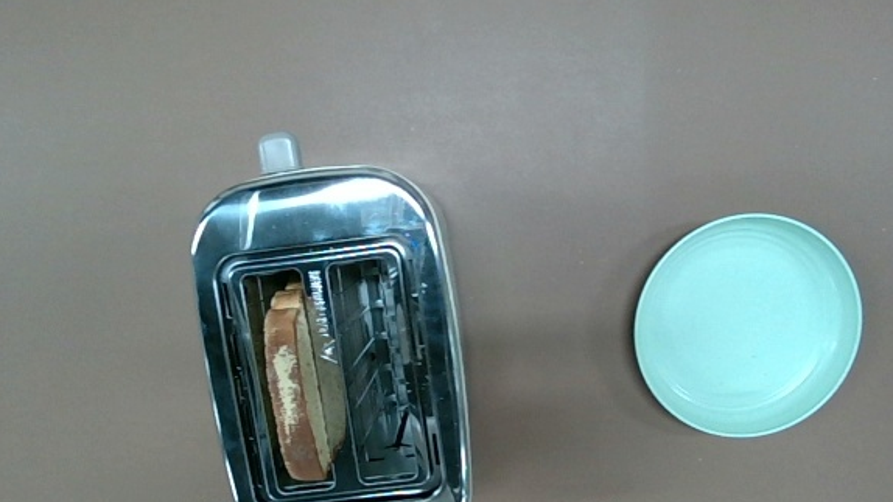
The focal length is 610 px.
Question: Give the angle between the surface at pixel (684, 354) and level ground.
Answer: around 2°

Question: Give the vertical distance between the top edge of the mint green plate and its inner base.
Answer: around 0.015 metres

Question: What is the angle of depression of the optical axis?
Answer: around 86°

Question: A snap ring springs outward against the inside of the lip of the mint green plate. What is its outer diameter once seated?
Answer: around 0.186 metres

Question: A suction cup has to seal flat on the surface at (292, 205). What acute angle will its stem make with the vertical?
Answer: around 6°

